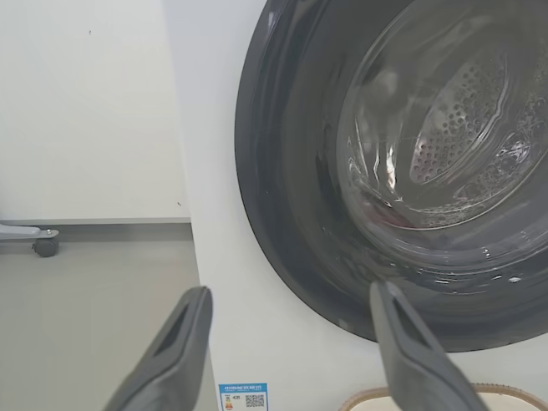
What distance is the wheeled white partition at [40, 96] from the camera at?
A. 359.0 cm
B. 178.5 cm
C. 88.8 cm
C
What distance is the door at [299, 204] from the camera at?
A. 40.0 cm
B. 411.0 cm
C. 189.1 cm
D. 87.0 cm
A
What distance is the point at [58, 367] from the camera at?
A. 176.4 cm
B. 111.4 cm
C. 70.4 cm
C
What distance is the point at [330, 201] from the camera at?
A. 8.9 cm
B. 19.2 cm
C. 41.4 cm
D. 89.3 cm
C
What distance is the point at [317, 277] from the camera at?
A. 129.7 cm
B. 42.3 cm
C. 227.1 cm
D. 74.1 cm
B
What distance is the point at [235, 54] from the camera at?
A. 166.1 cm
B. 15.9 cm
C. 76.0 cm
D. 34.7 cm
D
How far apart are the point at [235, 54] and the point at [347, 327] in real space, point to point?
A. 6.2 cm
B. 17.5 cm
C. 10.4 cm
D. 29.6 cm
D
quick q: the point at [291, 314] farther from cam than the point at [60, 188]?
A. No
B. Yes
A
